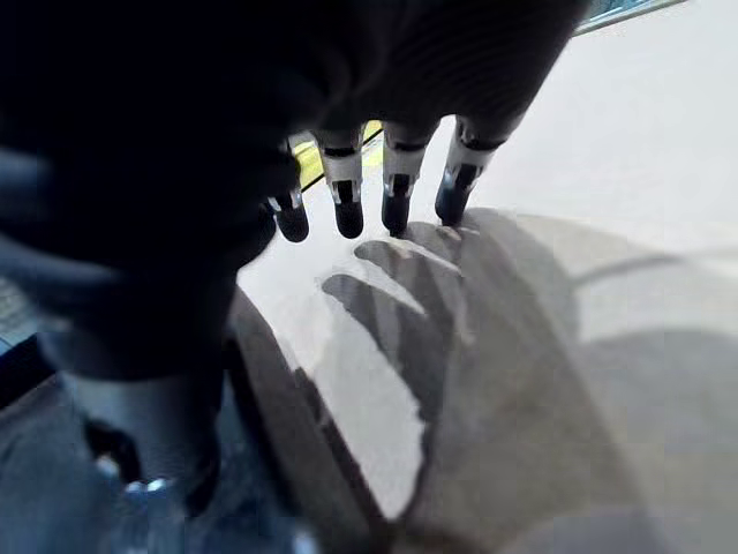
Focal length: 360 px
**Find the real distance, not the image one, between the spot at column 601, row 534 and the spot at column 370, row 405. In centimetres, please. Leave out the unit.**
5.5

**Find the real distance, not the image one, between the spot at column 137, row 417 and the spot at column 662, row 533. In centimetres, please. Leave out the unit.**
12.3

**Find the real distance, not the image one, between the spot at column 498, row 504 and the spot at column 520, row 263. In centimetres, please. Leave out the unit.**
11.8

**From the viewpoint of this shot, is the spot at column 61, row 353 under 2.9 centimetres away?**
No

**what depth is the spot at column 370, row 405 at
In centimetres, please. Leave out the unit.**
10.1

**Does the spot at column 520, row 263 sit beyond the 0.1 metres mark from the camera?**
Yes

